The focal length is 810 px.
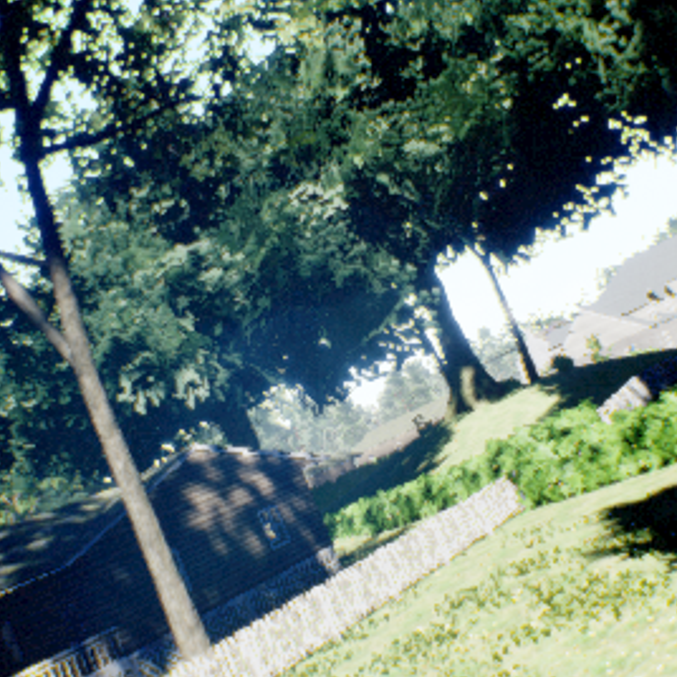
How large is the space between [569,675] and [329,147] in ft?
114

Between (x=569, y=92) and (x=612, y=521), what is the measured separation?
2757 centimetres

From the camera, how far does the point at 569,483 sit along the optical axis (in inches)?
1001

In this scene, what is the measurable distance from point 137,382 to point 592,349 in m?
45.1

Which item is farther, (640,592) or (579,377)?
(579,377)

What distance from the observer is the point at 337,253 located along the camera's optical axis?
3495 cm

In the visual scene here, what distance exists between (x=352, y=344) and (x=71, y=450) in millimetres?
15850

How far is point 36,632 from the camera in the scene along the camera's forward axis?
28965mm

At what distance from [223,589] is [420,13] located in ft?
114

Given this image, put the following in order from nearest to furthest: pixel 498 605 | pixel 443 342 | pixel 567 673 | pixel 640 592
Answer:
pixel 567 673 → pixel 640 592 → pixel 498 605 → pixel 443 342

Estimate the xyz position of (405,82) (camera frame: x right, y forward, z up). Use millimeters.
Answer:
(4210, 51281, 16063)

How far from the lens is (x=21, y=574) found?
946 inches

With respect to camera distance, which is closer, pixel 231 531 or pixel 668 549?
pixel 668 549

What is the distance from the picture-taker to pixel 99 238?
40.0 m

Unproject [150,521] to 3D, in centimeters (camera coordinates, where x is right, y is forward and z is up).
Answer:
(-436, 1861, -426)

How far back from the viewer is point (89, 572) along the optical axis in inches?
1022

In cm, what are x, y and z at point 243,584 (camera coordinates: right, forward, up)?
(-346, 2929, -902)

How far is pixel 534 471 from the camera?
1059 inches

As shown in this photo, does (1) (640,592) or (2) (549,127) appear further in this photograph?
(2) (549,127)

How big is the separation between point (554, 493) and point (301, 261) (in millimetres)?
15782

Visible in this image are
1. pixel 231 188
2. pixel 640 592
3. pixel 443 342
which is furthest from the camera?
pixel 443 342

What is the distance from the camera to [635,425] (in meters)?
23.4

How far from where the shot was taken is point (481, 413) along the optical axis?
51330mm
